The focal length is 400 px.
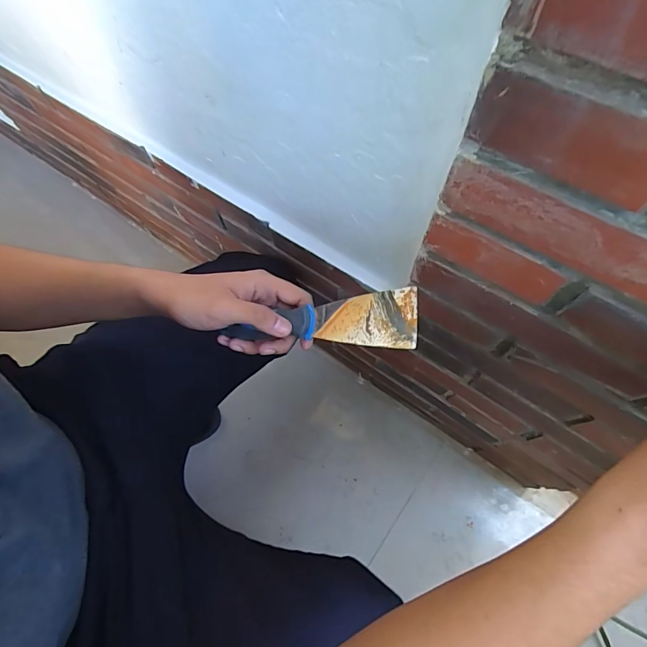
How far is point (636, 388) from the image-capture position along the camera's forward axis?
1.156 feet

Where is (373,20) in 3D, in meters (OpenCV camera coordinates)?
(0.031, -0.189, 0.250)

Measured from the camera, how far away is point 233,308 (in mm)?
344

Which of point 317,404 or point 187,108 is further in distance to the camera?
point 317,404

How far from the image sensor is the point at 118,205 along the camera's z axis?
1.039 metres

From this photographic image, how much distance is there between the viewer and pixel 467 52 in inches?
9.16

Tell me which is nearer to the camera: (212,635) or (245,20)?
(245,20)

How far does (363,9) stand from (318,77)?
72 millimetres

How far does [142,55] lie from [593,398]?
614mm

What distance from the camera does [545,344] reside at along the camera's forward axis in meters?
0.380

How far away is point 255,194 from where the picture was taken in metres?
0.551

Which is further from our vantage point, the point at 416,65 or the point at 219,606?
the point at 219,606

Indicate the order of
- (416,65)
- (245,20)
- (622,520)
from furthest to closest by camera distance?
(245,20)
(416,65)
(622,520)

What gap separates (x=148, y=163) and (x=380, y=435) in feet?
2.213

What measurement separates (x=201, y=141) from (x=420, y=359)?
1.455ft

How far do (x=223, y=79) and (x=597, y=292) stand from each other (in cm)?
38.8

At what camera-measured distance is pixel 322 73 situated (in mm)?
310

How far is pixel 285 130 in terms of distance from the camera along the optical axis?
0.400 m

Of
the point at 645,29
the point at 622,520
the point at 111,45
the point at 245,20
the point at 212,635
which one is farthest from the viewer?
the point at 111,45

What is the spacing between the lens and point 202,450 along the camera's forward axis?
2.777 feet

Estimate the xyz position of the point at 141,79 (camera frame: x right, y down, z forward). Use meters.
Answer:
(-0.229, -0.308, 0.506)

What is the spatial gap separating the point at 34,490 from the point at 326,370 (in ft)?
2.092

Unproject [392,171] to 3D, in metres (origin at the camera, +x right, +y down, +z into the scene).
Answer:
(0.060, -0.132, 0.349)
